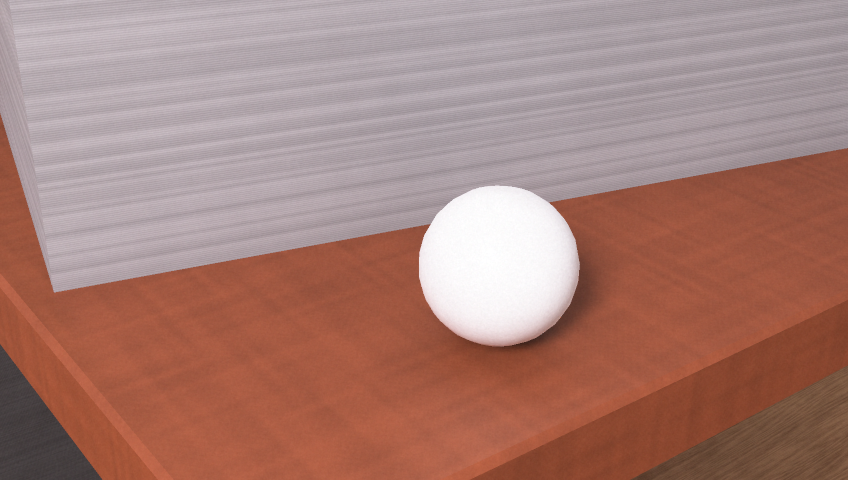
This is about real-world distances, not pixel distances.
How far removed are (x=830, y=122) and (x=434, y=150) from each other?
0.164m

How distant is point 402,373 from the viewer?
0.298 m

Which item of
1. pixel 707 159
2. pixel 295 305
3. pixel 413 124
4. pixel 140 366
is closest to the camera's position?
pixel 140 366

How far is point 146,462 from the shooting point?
26.7 centimetres

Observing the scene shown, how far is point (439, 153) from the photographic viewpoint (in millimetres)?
367

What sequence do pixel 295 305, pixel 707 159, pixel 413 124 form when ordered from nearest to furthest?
1. pixel 295 305
2. pixel 413 124
3. pixel 707 159

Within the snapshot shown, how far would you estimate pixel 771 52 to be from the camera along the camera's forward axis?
0.405 metres

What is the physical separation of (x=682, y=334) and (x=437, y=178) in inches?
3.83

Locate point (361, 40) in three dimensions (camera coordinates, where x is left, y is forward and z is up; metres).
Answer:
(0.018, 0.339, 0.059)

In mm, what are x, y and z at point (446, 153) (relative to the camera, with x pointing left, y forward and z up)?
(-7, 368, 28)

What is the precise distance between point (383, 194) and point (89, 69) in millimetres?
100

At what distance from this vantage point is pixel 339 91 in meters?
0.343

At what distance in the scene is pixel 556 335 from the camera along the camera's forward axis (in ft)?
1.037

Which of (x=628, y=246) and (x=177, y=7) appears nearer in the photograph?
(x=177, y=7)

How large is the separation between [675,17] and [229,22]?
152 mm

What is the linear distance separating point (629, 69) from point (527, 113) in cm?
3.9

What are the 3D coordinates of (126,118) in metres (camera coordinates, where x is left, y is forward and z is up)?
(0.083, 0.320, 0.034)

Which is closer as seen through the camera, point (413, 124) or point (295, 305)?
point (295, 305)

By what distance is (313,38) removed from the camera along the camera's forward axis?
0.333 metres

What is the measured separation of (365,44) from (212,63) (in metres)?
0.046

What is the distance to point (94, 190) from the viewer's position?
1.067ft

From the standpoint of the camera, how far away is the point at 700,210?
38.9cm
